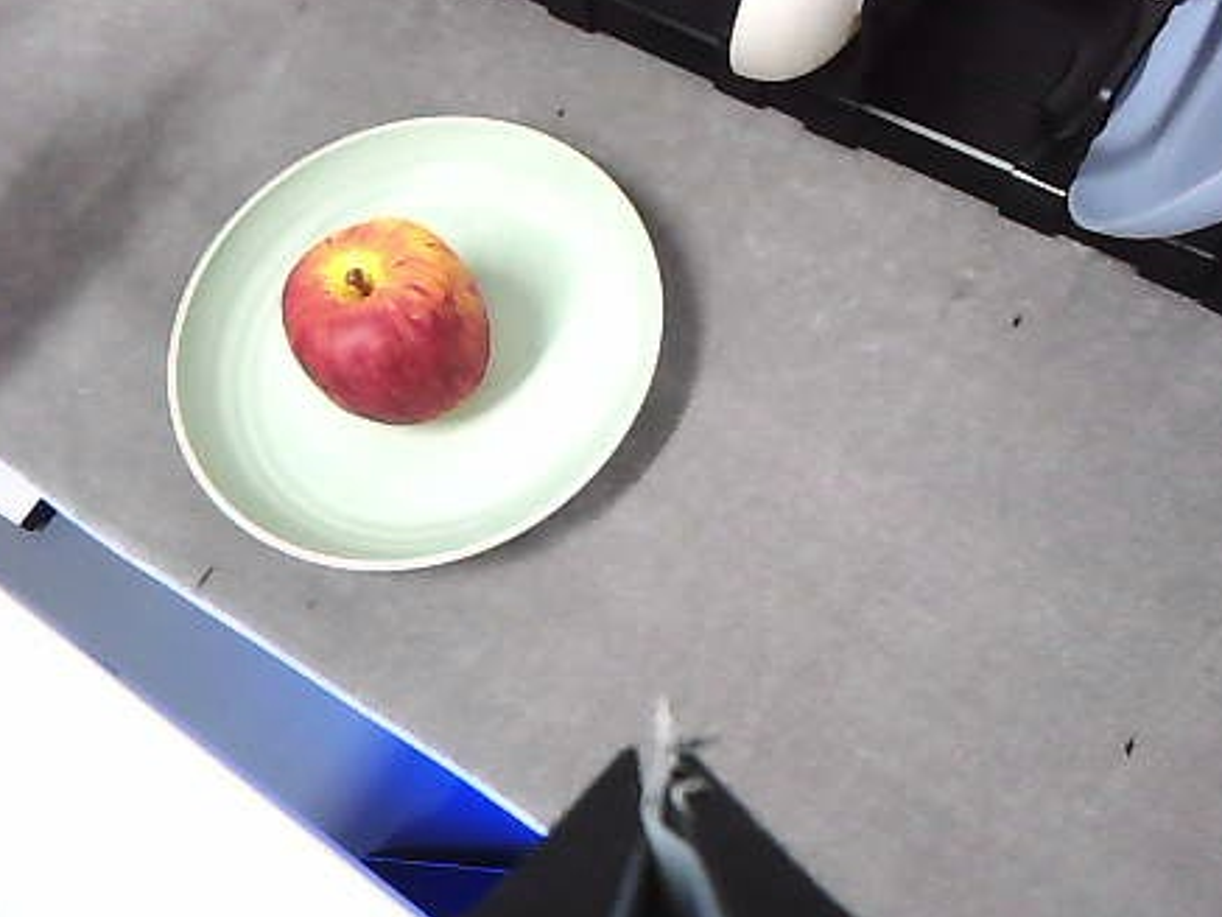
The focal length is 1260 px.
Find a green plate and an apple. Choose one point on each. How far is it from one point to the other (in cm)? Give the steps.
Green plate: pixel (560, 292), depth ≈ 51.0 cm
Apple: pixel (384, 320), depth ≈ 44.3 cm
Difference in the image plane ≈ 6.1 cm
Depth difference = 51.0 - 44.3 = 6.7 cm
Distance = sqrt(difference in the image plane^2 + depth difference^2) = sqrt(6.1^2 + 6.7^2) = 9.1 cm
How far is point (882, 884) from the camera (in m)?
0.418
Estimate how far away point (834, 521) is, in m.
0.465
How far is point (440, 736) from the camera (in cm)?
45.9
